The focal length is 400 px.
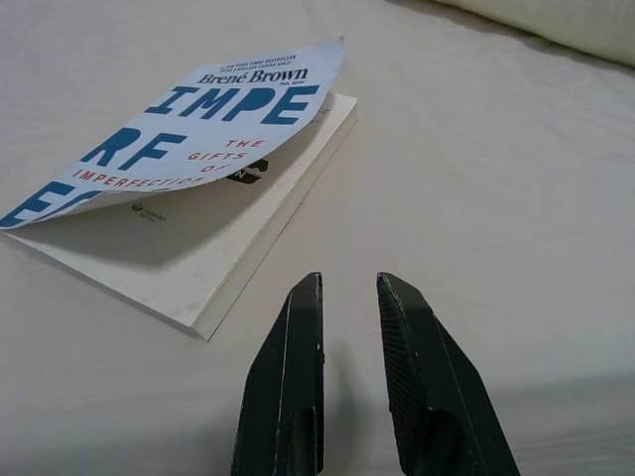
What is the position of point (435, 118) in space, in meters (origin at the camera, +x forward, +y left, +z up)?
(0.288, -0.084, 0.083)

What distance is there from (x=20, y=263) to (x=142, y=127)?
0.117m

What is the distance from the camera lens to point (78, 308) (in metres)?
0.192

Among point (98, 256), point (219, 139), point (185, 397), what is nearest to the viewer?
point (185, 397)

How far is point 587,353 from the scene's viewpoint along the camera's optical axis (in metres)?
0.185

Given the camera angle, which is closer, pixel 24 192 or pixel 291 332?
pixel 291 332

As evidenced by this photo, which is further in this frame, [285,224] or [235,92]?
[235,92]

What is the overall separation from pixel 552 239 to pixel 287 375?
7.89 inches

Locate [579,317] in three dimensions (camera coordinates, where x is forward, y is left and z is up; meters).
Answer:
(0.193, -0.126, -0.040)

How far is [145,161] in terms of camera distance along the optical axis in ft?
0.802

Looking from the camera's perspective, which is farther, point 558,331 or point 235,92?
point 235,92

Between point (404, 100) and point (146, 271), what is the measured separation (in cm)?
21.5

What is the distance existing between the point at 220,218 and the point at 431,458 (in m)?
0.174

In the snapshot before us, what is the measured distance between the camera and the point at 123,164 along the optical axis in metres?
0.246

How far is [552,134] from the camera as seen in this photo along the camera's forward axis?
27.9cm

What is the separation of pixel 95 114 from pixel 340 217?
194mm

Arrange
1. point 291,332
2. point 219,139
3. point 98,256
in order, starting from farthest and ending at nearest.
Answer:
1. point 219,139
2. point 98,256
3. point 291,332

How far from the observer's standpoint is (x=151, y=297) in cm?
19.0

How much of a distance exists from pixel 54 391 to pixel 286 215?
13.6cm

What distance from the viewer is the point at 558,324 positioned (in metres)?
0.191

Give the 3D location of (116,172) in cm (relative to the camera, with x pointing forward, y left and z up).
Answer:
(24.0, 11.9, 3.7)

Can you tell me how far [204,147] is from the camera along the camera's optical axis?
0.245 m

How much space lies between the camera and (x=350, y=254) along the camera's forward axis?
0.696ft
